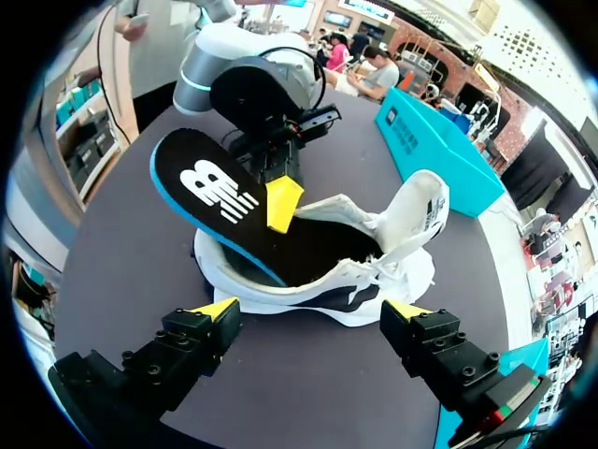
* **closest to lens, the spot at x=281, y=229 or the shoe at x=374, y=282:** The spot at x=281, y=229.
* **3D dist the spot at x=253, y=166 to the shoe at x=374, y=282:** 156 millimeters.
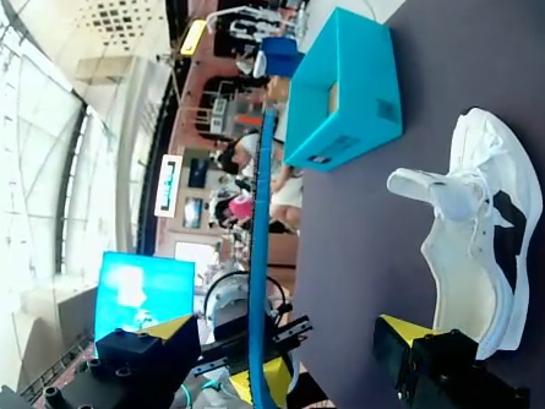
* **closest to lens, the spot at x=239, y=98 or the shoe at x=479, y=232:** The shoe at x=479, y=232.
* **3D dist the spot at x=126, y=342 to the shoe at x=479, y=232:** 246 millimeters.
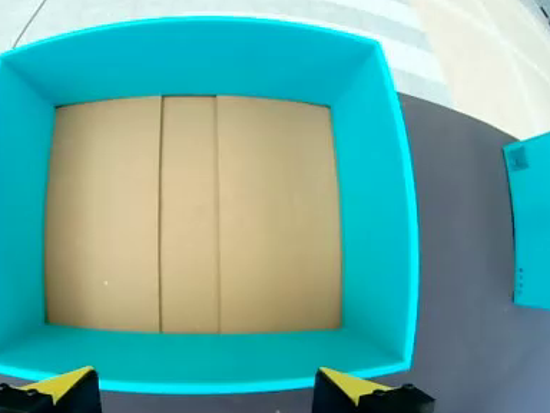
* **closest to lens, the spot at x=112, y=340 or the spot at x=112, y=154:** The spot at x=112, y=340.
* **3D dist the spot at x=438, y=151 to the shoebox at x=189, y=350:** 448 millimeters.
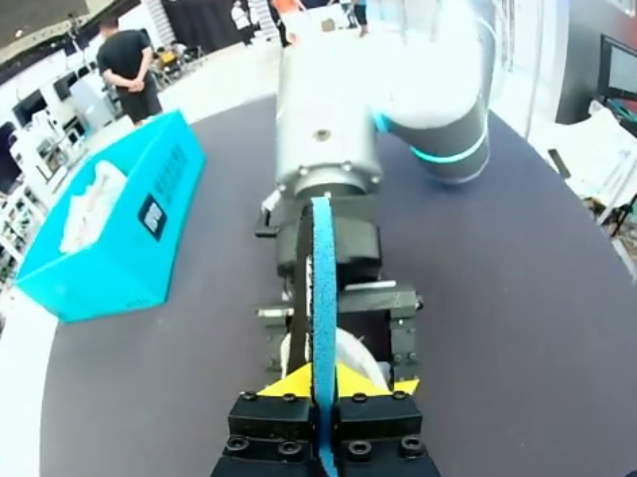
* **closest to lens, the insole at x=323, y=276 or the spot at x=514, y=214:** The insole at x=323, y=276.
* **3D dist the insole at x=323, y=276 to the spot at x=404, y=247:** 254 millimeters.
